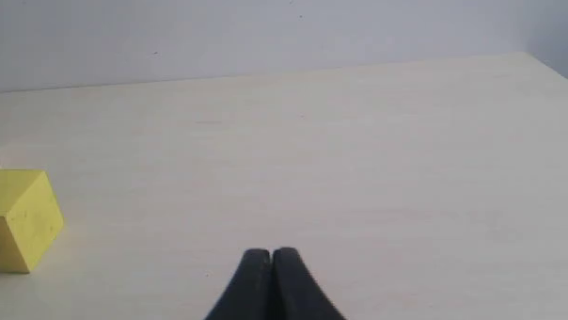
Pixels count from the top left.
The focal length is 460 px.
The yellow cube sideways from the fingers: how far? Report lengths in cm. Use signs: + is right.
-19.2
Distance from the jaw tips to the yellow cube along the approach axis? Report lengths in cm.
21.3
